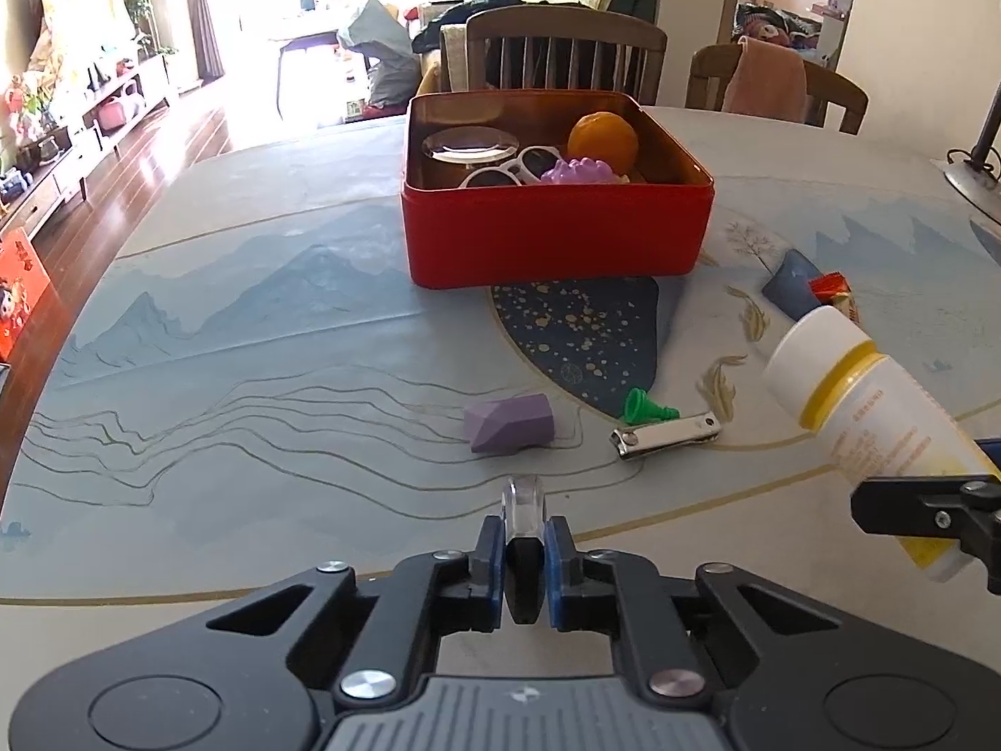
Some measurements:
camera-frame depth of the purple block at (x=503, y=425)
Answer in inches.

9 inches

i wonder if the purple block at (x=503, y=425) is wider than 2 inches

No

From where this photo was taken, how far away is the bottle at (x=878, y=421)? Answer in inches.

6 inches

